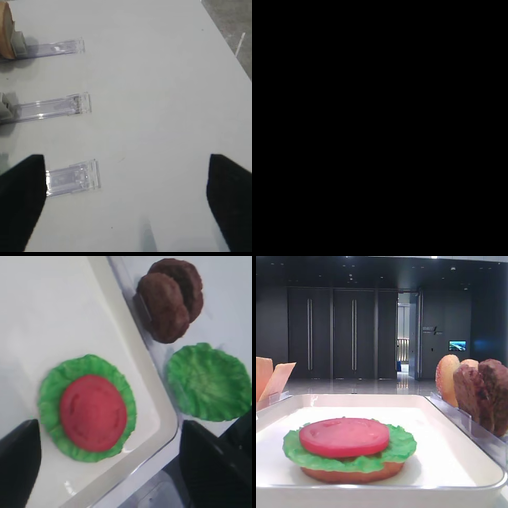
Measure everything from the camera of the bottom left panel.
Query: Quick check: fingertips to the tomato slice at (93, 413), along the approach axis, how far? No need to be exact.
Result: 5 in
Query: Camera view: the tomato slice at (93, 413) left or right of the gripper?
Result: left
